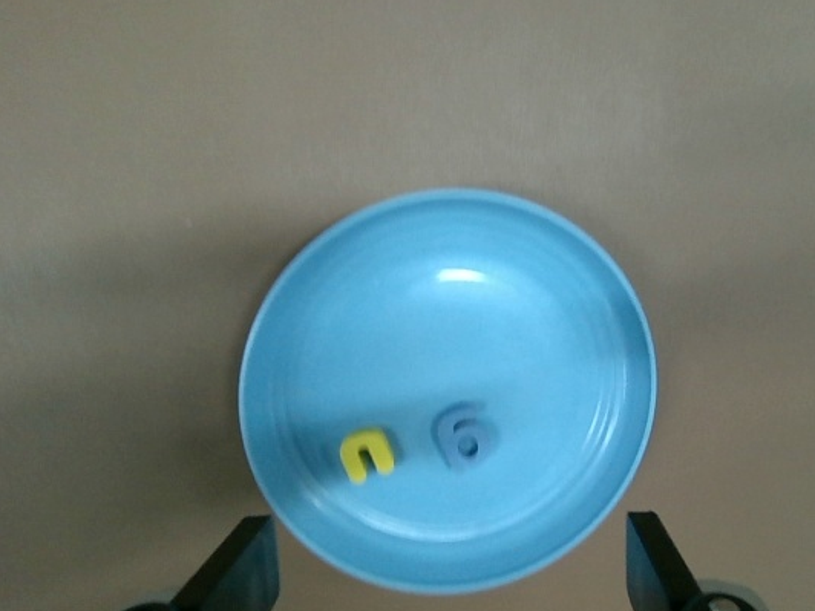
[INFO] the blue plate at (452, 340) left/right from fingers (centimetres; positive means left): +0.7
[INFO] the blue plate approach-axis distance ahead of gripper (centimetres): 13.5
